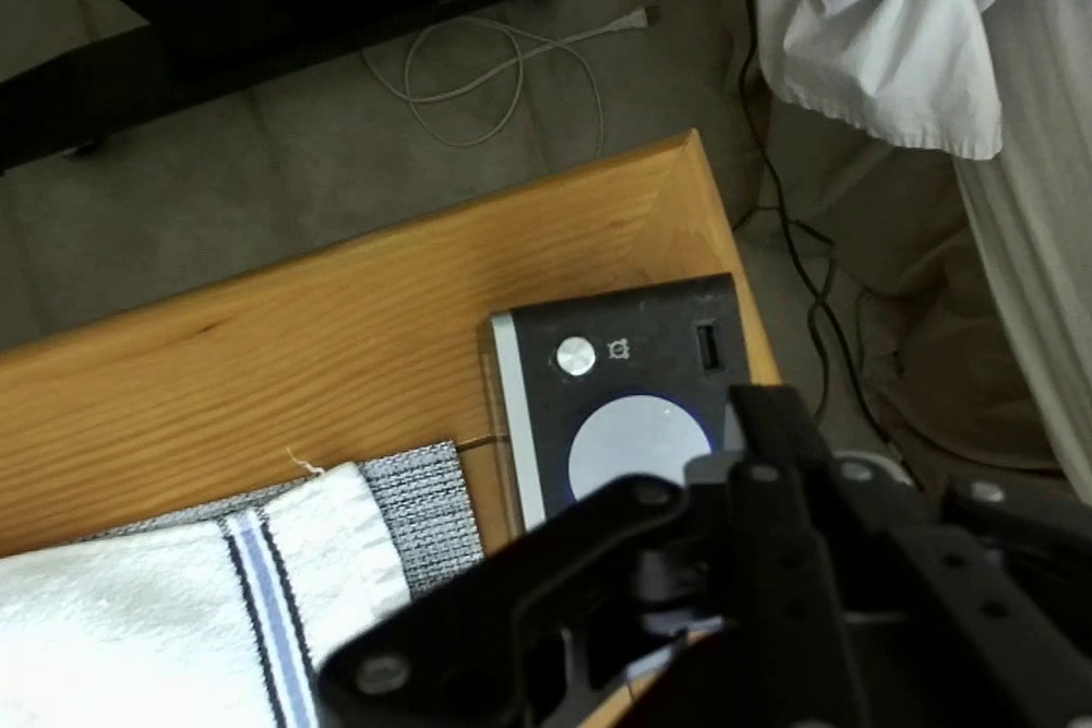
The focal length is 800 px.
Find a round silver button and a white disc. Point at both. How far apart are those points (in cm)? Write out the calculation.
Round silver button: pixel (577, 349), depth: about 22.0 cm
White disc: pixel (640, 437), depth: about 21.9 cm
Offset in the image plane: about 3.0 cm
Depth offset = 22.0 - 21.9 = 0.1 cm
Distance = sqrt(offset in the image plane^2 + depth offset^2) = sqrt(3.0^2 + 0.1^2) = 3.0 cm
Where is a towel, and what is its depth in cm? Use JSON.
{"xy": [169, 622], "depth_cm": 27.4}
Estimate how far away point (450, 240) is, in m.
0.287
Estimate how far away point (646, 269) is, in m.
0.288
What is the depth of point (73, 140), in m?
0.804
